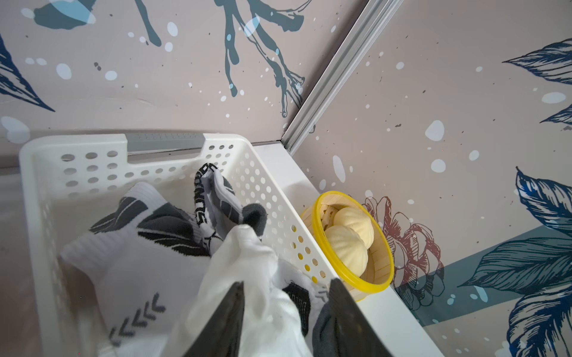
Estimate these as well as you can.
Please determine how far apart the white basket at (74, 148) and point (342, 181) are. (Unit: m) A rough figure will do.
0.47
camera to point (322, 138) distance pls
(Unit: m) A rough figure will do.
0.52
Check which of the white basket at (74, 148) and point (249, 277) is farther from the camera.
white basket at (74, 148)
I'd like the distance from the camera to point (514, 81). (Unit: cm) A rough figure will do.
30
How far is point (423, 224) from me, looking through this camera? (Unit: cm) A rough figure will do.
41
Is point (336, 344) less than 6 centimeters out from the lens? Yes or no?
no
